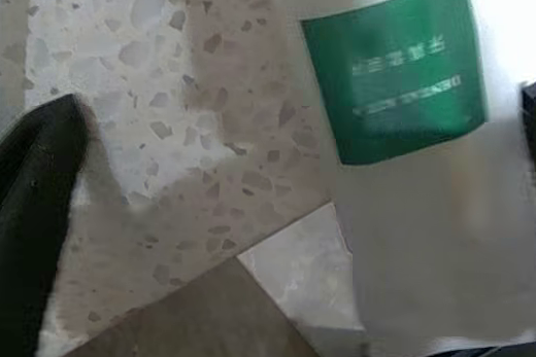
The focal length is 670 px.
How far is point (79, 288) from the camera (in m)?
0.146
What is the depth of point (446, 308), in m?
0.122
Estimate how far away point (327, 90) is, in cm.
11.7
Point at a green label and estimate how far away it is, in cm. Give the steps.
Pixel: (398, 76)
Edges: (320, 95), (480, 49)
Size in pixels = sqrt((480 - 320)^2 + (95 - 49)^2) = 166 px
Real size: about 2.8 cm
Distance = focal length * real size / size in pixels = 670 * 2.8 / 166 = 11.3 cm
